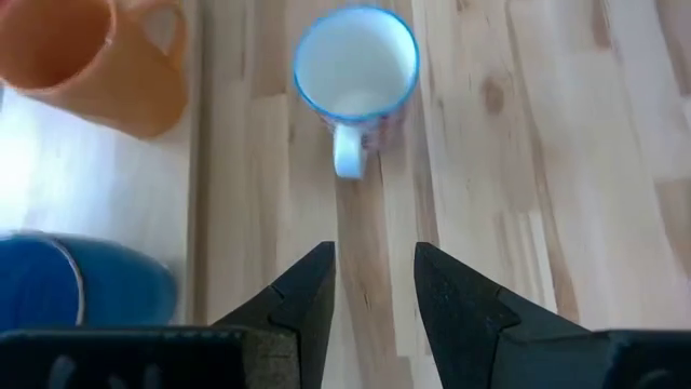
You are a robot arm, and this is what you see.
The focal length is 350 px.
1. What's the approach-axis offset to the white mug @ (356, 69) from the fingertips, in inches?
7.2 inches
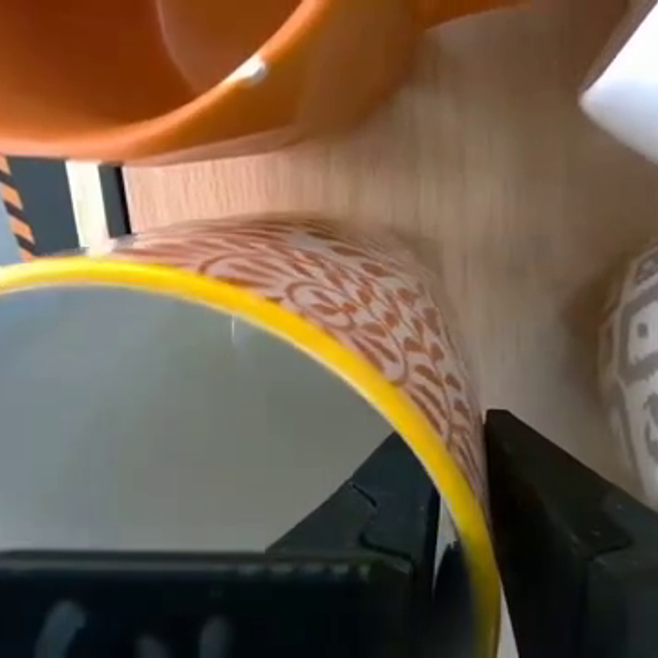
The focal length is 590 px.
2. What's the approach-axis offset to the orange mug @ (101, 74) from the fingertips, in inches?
1.5 inches
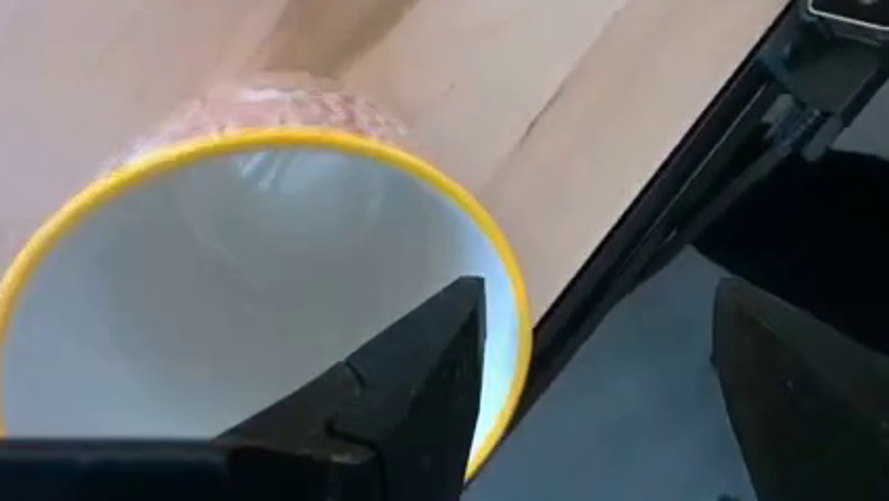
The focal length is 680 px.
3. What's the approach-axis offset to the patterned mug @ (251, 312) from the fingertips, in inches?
3.5 inches
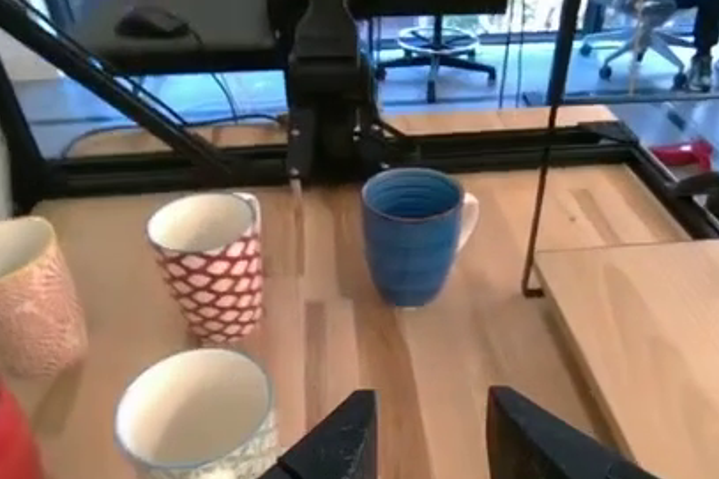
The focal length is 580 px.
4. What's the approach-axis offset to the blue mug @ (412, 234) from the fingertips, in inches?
13.9 inches
